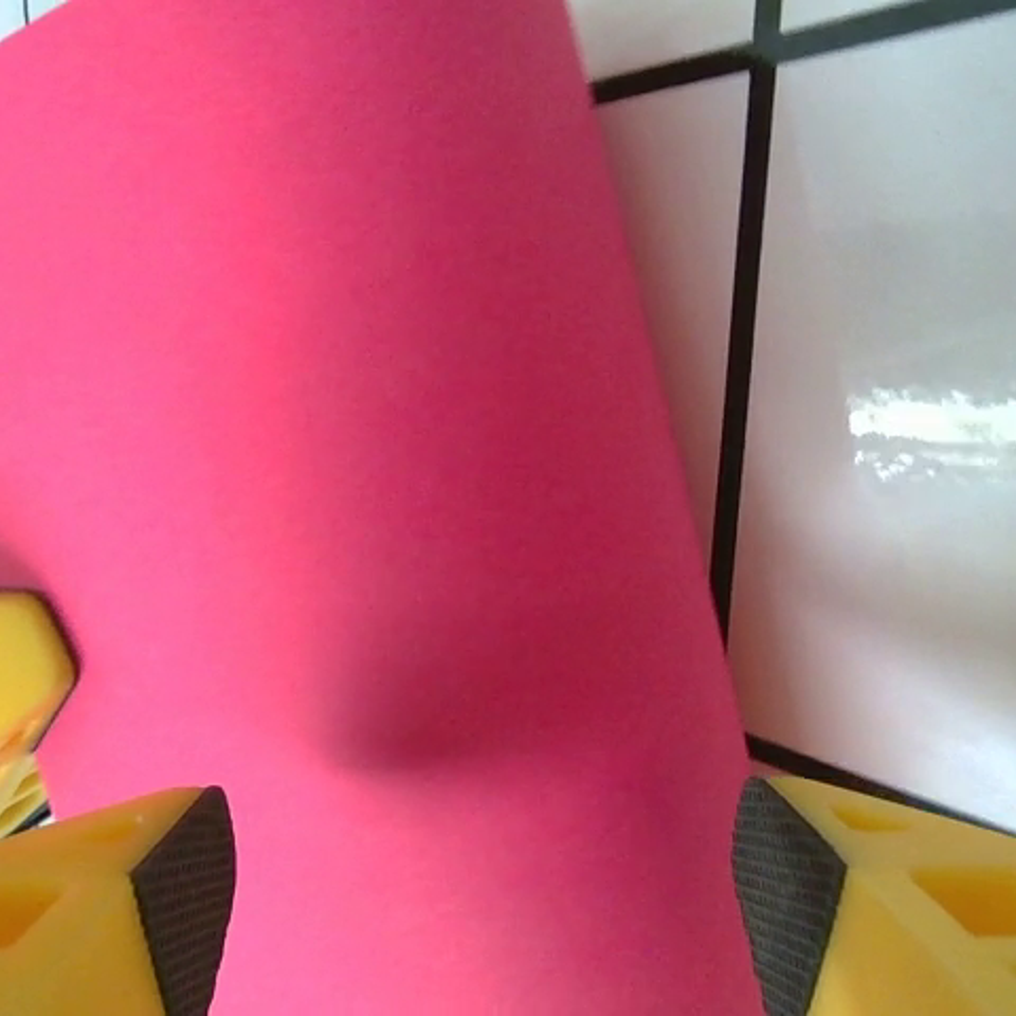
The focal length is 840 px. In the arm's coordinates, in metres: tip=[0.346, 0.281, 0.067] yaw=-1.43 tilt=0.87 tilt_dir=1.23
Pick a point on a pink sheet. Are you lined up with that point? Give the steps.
Pink sheet: at (280, 329)
Going straight down, the gripper lands at: (723, 714)
Offset right in the image ≈ -0.032 m
Offset up in the image ≈ 0.057 m
Image right, in the arm's axes = (cos(yaw), sin(yaw)) = (cos(-1.43), sin(-1.43)) = (0.140, -0.990)
Image up, in the arm's axes = (-sin(yaw), cos(yaw)) = (0.990, 0.140)
Move = offset right × image right + offset up × image up = -0.032 × (0.140, -0.990) + 0.057 × (0.990, 0.140) = (0.052, 0.040) m
New position = tip + move = (0.346, 0.281) + (0.052, 0.040) = (0.398, 0.321) m
Distance to move = √(0.052² + 0.040²) = 0.066 m
Lined up (within 0.02 m)? 0.066 ≥ 0.02, so no
